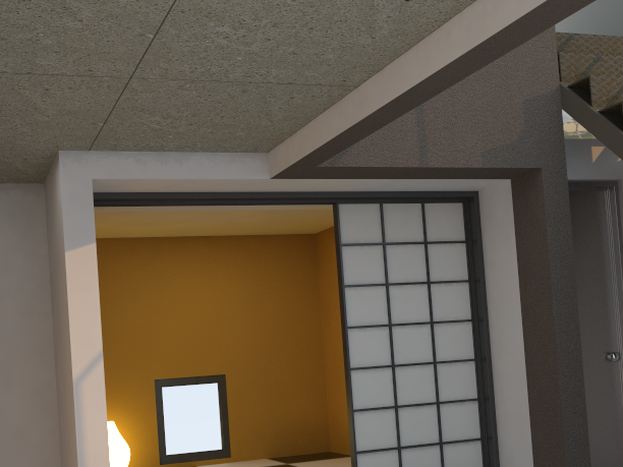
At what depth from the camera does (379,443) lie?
18.3 feet

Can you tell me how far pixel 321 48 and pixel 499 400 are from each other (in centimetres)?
312

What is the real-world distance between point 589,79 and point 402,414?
227 centimetres

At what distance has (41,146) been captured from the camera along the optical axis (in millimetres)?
4519

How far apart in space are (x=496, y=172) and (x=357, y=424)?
5.70ft

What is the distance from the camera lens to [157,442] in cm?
770

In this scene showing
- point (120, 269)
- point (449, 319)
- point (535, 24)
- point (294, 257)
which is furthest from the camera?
point (294, 257)

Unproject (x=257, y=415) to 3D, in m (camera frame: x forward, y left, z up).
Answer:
(8.07, 0.50, -1.66)

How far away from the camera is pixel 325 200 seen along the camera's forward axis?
5652 mm

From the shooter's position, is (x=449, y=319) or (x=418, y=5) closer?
(x=418, y=5)

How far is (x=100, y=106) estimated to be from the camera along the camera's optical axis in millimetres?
3939

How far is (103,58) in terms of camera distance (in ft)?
11.0

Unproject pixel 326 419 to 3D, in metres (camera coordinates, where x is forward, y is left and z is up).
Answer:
(8.33, -0.14, -1.75)

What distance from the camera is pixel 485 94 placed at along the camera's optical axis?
5293mm

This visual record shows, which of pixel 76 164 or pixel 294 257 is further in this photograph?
pixel 294 257

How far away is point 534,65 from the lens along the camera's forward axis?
5.45 m

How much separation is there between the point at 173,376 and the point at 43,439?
8.95 feet

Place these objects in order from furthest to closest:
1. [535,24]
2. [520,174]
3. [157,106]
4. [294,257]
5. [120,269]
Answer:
[294,257] > [120,269] > [520,174] > [157,106] > [535,24]

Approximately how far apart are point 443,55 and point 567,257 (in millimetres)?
2396

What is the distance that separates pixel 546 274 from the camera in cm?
532

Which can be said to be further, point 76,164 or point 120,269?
point 120,269

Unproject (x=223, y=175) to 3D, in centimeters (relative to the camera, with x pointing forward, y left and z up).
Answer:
(496, 48, 31)

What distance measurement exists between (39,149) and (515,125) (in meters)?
2.68
